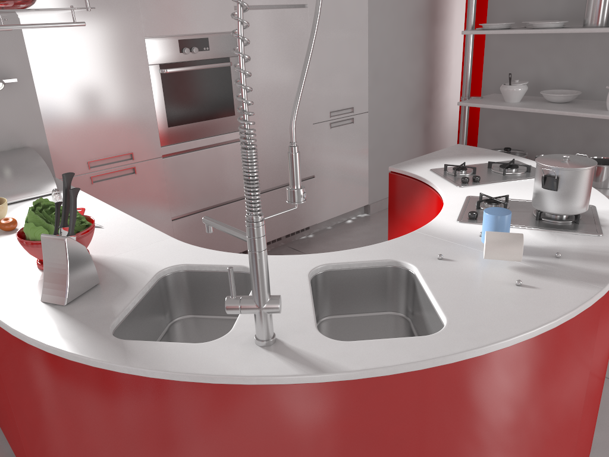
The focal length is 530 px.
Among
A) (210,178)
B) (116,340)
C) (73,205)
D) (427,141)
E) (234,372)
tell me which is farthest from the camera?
(427,141)

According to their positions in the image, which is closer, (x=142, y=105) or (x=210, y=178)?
(x=142, y=105)

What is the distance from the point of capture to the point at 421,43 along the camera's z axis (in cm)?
441

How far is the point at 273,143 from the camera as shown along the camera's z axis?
3.60 metres

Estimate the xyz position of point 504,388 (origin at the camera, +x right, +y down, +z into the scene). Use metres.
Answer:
(0.47, 0.37, 1.23)

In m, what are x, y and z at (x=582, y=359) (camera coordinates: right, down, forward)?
(0.74, 0.35, 1.40)

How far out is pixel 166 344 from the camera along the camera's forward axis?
4.02 ft

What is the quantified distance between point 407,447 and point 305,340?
0.33 meters

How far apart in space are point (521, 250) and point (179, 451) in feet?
3.34

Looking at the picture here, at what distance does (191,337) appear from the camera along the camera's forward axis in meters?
1.58

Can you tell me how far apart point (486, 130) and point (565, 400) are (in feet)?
11.5

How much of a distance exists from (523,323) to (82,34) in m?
2.42

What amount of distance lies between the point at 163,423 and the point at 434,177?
162 centimetres

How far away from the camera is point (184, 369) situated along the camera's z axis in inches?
44.6

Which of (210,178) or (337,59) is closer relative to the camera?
(210,178)

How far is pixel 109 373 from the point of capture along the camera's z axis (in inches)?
46.5

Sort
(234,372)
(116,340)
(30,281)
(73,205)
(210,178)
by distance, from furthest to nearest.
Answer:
(210,178) > (30,281) > (73,205) > (116,340) > (234,372)

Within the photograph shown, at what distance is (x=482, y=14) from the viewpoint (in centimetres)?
459

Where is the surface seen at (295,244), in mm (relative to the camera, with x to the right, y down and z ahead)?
(-69, 123, 3950)

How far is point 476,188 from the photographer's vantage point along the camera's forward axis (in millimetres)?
2186

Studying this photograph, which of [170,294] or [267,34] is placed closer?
[170,294]

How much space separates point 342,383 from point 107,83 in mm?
2255

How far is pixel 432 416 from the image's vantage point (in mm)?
1183
